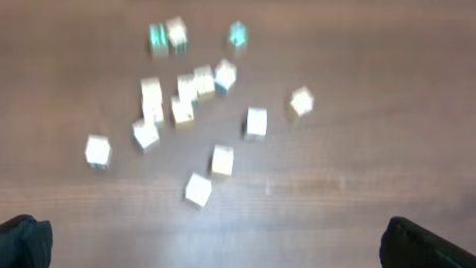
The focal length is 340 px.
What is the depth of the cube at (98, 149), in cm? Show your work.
Actual span ≈ 4.8 cm
Edge pixels: (98, 135), (98, 168)
Span in pixels = 168 - 135 = 33 px
Depth = focal length · actual span / span in pixels = 340 · 4.8 / 33 = 49.5 cm
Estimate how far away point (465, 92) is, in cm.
63.0
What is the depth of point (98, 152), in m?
0.48
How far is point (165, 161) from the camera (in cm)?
52.1
